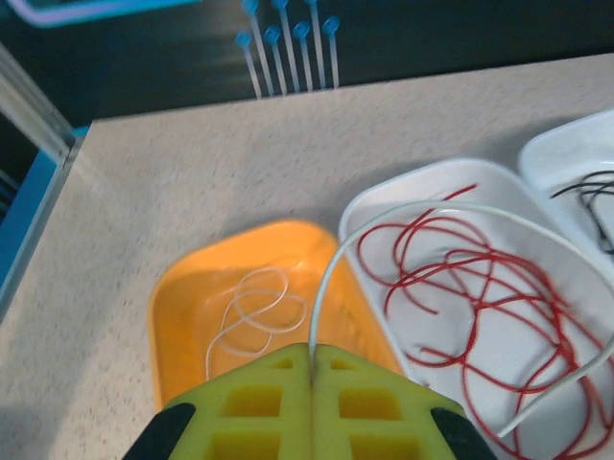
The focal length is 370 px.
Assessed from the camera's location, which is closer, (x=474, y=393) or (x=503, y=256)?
(x=474, y=393)

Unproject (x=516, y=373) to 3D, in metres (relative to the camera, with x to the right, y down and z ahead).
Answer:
(0.163, 0.112, 0.288)

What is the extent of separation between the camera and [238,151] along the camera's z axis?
18.71 inches

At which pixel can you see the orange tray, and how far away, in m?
[168, 316], 0.312 m

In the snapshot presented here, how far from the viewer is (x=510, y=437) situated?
0.870 feet

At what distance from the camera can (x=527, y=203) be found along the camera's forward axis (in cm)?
30.7

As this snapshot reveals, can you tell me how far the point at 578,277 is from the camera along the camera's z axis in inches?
11.02

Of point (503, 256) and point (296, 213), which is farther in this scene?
point (296, 213)

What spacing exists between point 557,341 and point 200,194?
382 millimetres

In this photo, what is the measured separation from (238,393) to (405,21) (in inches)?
19.37

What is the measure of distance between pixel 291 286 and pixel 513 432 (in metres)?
0.208

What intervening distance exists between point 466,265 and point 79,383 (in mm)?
370

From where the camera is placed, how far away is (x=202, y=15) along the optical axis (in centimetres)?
44.0

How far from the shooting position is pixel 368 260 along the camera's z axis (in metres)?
0.357

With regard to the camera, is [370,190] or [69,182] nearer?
[370,190]

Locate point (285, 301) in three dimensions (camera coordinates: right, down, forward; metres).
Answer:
(-0.020, 0.067, 0.348)

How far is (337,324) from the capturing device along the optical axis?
329 mm

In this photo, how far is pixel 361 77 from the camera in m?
0.509
